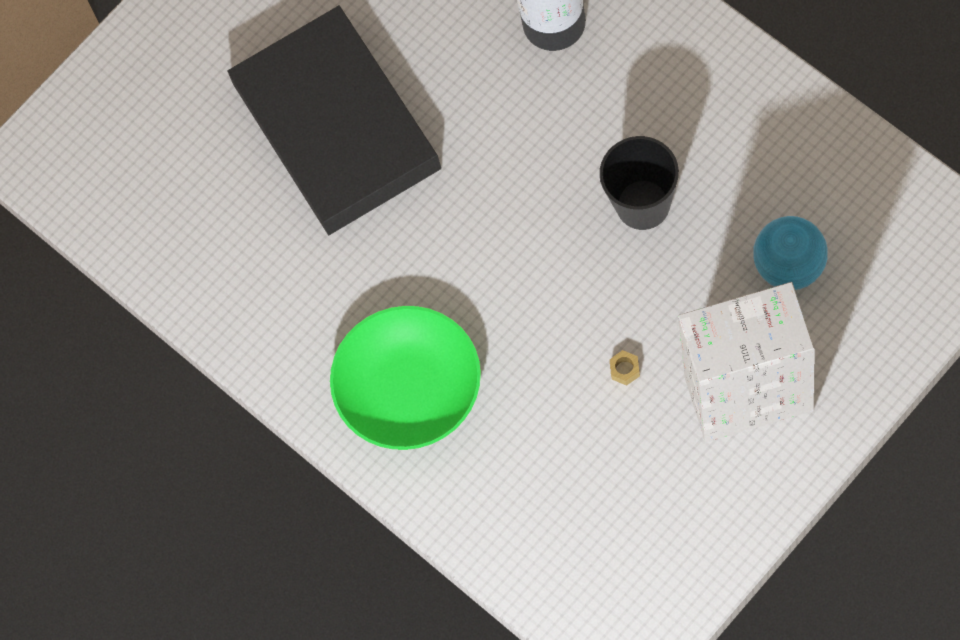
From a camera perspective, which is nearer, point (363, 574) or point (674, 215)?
point (674, 215)

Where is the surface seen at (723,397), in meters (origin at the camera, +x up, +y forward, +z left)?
(-0.066, 2.588, -0.209)

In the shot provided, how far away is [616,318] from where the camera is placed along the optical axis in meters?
2.74

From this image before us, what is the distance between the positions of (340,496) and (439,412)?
90.2 centimetres

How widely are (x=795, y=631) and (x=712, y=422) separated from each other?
909 millimetres

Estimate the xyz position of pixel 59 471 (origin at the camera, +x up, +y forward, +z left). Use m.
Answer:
(-0.183, 3.652, 0.509)

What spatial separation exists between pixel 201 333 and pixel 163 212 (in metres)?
0.13

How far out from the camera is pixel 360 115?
2797 mm

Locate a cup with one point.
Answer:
(640, 180)

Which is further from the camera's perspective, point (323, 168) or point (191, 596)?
point (191, 596)

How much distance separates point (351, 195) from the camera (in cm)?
277.0

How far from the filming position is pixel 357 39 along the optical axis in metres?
2.82

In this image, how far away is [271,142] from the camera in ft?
9.21

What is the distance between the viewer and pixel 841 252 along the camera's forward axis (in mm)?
2741

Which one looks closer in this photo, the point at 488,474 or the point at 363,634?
the point at 488,474

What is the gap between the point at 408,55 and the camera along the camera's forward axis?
2.85 metres

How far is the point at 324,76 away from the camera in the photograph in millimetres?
2814

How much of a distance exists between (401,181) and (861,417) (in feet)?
1.55
